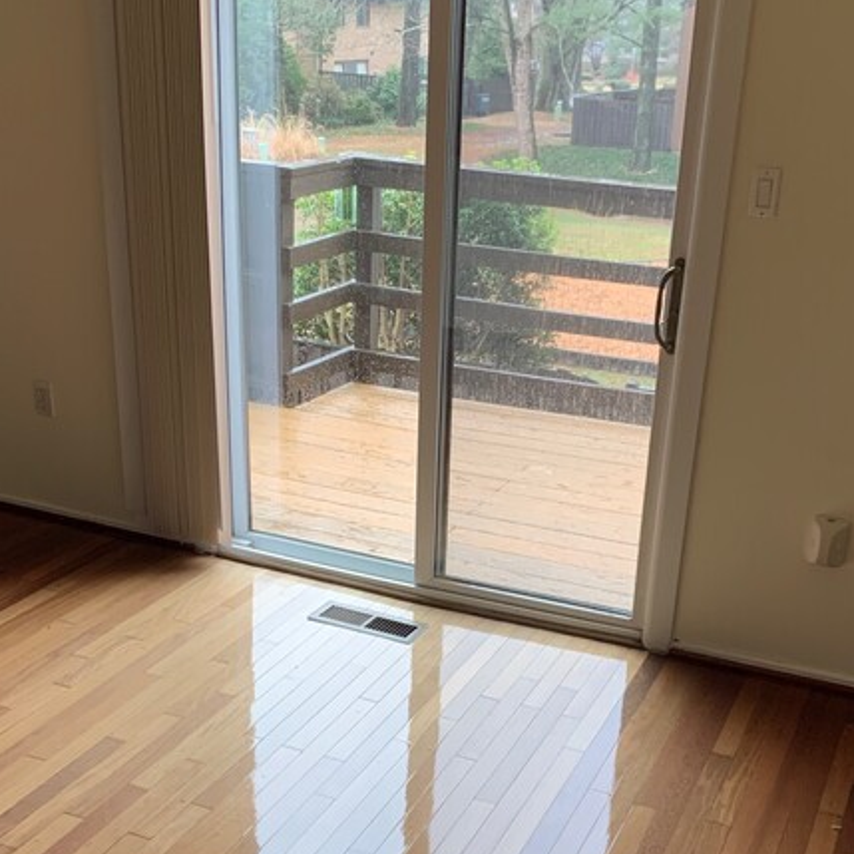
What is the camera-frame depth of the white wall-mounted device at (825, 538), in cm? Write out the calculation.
Edges: (826, 514), (826, 569)
Physical size parallel to the image plane ≈ 14.8 cm
Apparent size = 569 - 514 = 55 px
Focal length ≈ 1230 px
Distance from the camera = focal length · physical size / apparent size = 1230 · 14.8 / 55 = 331.0 cm
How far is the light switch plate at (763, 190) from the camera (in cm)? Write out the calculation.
Edges: (768, 167), (762, 218)
Physical size parallel to the image plane ≈ 13.1 cm
Apparent size = √((768 - 762)² + (218 - 167)²) = 51 px
Distance from the camera = focal length · physical size / apparent size = 1230 · 13.1 / 51 = 315.9 cm
